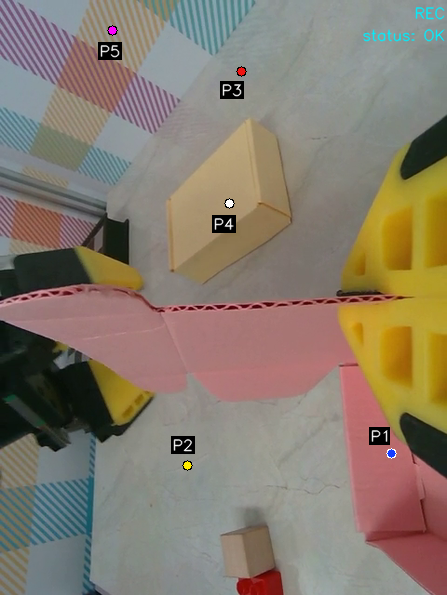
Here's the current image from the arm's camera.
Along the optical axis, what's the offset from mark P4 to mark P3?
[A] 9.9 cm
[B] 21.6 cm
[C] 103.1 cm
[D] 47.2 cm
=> [A]
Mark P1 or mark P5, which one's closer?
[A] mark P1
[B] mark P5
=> [A]
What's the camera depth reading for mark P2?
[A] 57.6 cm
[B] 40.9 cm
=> [B]
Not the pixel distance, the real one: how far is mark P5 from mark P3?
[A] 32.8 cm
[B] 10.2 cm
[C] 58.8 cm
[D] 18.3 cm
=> [D]
